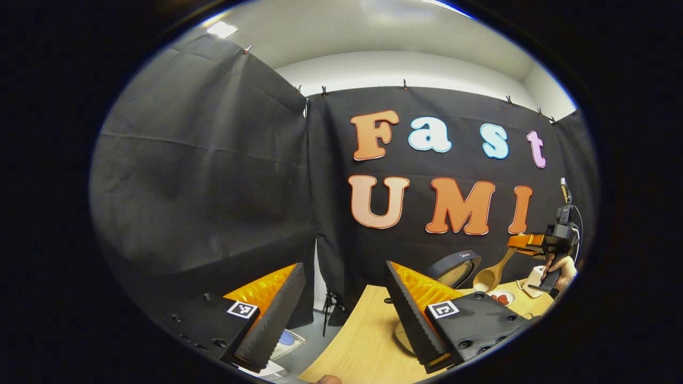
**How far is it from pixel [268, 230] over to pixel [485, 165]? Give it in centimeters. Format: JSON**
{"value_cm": 104.0}

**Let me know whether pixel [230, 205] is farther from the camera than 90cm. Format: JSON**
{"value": false}

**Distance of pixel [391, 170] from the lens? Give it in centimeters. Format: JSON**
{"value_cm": 77.7}

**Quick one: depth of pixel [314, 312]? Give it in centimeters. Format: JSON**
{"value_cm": 107.1}

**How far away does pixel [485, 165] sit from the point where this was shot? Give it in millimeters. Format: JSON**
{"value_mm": 611}

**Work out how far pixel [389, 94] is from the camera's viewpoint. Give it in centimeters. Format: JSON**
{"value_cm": 79.3}

